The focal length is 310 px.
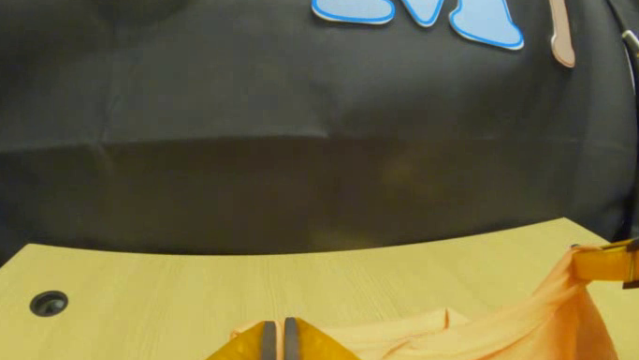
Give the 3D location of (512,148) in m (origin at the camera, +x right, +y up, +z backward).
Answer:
(0.334, 0.061, -0.433)

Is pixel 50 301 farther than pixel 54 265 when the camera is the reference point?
No

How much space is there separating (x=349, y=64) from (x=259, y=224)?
10.09 inches

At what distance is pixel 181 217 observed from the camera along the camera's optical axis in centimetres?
36.1

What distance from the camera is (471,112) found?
388 millimetres

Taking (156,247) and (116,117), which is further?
(156,247)

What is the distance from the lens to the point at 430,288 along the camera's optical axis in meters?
0.33

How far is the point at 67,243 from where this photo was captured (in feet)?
1.12

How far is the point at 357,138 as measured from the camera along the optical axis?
367 mm

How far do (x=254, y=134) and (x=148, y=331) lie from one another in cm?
27.5

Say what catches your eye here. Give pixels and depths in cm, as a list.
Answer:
- wooden tabletop (128,308): 24.5 cm

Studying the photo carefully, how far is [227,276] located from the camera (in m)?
0.34

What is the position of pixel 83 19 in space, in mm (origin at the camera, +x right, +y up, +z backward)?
(-305, 254, -250)

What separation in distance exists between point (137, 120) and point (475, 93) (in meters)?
0.46

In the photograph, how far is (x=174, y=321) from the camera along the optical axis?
0.802ft

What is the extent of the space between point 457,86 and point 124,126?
44.3cm

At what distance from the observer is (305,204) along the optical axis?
15.22 inches
